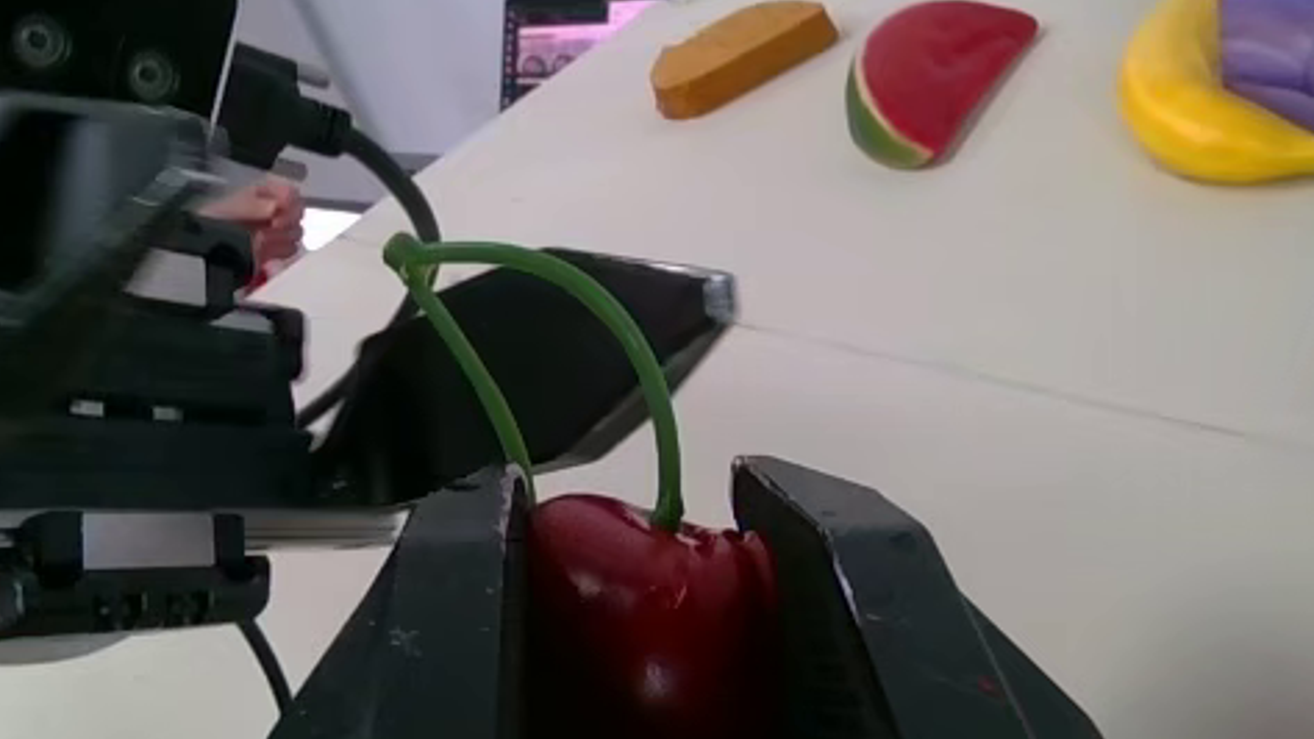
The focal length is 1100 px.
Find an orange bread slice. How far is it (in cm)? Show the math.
Pixel: (745, 56)
Edge pixels: (657, 96), (823, 7)
Size in pixels = √((823 - 657)² + (96 - 7)²) = 188 px
Physical size ≈ 11.4 cm
Depth = focal length · physical size / size in pixels = 1100 · 11.4 / 188 = 66.7 cm
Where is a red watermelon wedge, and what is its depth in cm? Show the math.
Pixel: (932, 73)
Edge pixels: (874, 29), (984, 110)
Size in pixels = √((984 - 874)² + (110 - 29)²) = 137 px
Physical size ≈ 6.7 cm
Depth = focal length · physical size / size in pixels = 1100 · 6.7 / 137 = 53.8 cm
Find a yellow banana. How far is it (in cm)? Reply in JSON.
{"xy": [1184, 95], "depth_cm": 43.3}
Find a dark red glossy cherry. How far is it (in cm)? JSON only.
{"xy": [651, 690], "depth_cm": 7.9}
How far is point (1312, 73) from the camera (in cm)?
39.6
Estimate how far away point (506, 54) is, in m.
1.168
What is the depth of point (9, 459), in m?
0.136
